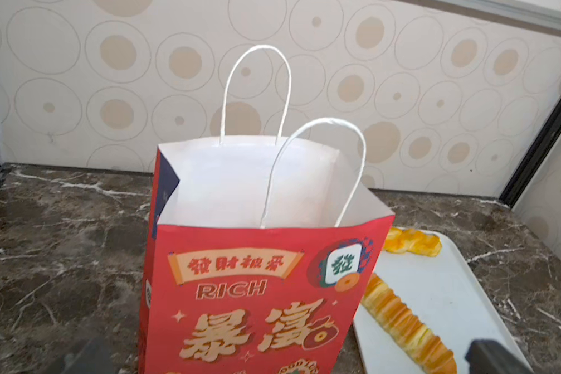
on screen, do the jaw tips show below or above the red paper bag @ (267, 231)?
below

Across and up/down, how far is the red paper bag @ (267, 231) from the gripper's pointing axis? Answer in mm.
16 mm to the left, 98 mm down

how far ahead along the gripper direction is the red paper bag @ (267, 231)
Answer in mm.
165 mm

